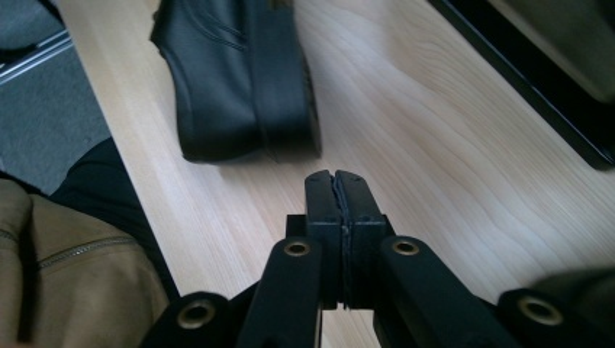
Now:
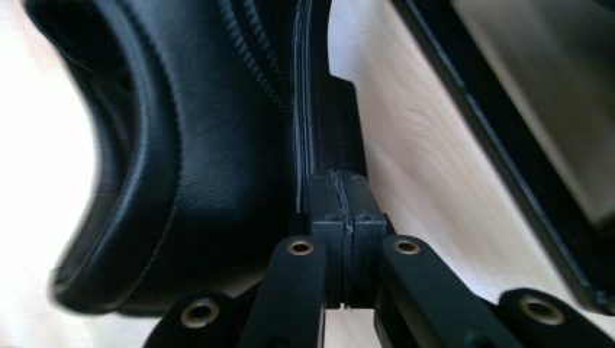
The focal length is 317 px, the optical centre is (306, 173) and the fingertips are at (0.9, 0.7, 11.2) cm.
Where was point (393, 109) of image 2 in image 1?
[407, 42]
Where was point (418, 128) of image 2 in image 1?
[429, 53]
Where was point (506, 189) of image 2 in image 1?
[513, 86]
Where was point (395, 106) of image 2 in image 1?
[408, 40]
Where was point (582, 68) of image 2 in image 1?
out of view
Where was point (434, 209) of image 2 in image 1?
[449, 107]
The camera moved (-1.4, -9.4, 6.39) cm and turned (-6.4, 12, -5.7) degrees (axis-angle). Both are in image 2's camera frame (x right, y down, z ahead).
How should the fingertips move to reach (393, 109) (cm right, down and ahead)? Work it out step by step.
Same point in image 1: (407, 42)
Lens distortion: small
Corrected for the turn = (407, 42) rotated by (6.4, -12, 5.7) degrees = (355, 14)
Disparity in y = 14 - 109 = -95 px
Pixels from centre = 14 - 173 = -159 px
Depth = (focal length · move down - pixels from centre · move ahead) / disparity = (317 · (-9.4) - (-159) · 6.39) / (-95) = (-2979.8 - (-1016.01)) / (-95) = -1963.79 / (-95) = 20.7 cm
Right of the camera = (x - centre x) · depth / focal length = (393 - 306) · 20.7 / 317 = 5.7 cm
Down from the camera = (y - centre y) · depth / focal length = (109 - 173) · 20.7 / 317 = -4.2 cm
From the fingertips = (right, down, depth) - fingertips = (5.7, -4.2, 20.7) - (0.9, 0.7, 11.2) = (4.8, -4.9, 9.5) cm
Between the fingers? no
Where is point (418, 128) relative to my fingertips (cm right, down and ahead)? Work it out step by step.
Same point in image 1: (429, 53)
Lens distortion: small
Corrected for the turn = (429, 53) rotated by (6.4, -12, 5.7) degrees = (374, 29)
Disparity in y = 29 - 128 = -99 px
Pixels from centre = 29 - 173 = -144 px
Depth = (focal length · move down - pixels from centre · move ahead) / disparity = (317 · (-9.4) - (-144) · 6.39) / (-99) = (-2979.8 - (-920.16)) / (-99) = -2059.64 / (-99) = 20.8 cm
Right of the camera = (x - centre x) · depth / focal length = (418 - 306) · 20.8 / 317 = 7.3 cm
Down from the camera = (y - centre y) · depth / focal length = (128 - 173) · 20.8 / 317 = -3.0 cm
From the fingertips = (right, down, depth) - fingertips = (7.3, -3.0, 20.8) - (0.9, 0.7, 11.2) = (6.4, -3.7, 9.6) cm
Between the fingers? no
